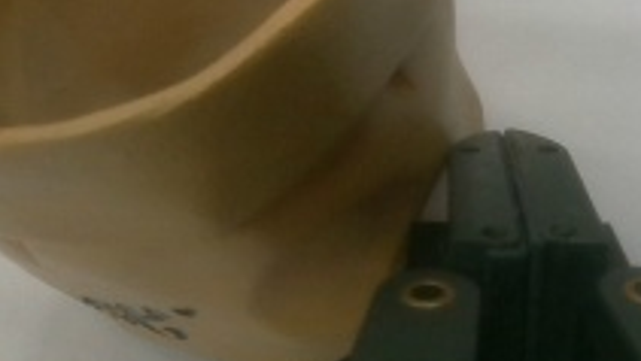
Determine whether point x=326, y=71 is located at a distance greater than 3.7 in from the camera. Nope
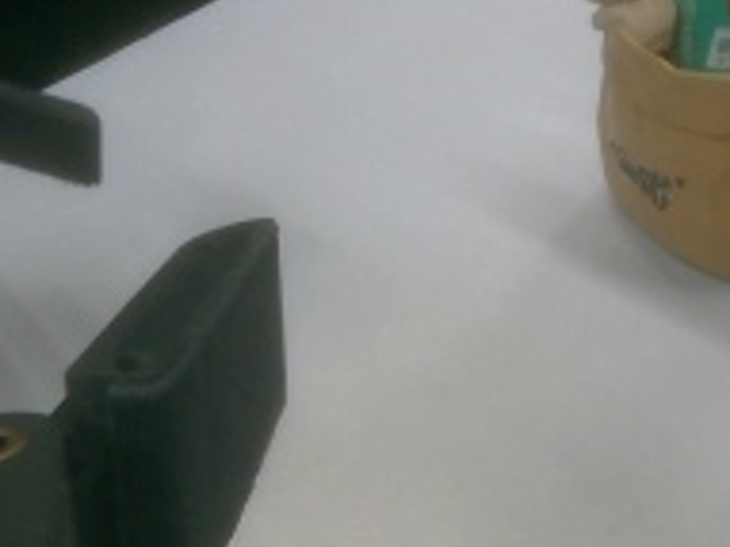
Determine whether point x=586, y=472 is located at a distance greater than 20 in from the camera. Nope
